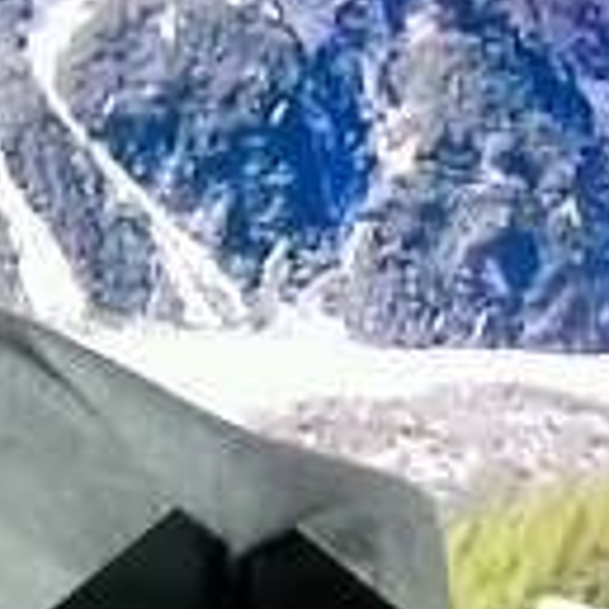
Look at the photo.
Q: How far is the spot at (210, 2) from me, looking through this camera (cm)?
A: 30.1
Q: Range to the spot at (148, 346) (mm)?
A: 308
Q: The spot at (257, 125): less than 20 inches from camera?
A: Yes.
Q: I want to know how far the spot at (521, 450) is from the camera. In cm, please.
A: 32.9
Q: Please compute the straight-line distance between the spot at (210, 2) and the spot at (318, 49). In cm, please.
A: 3.3
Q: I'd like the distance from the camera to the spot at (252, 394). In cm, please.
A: 31.5
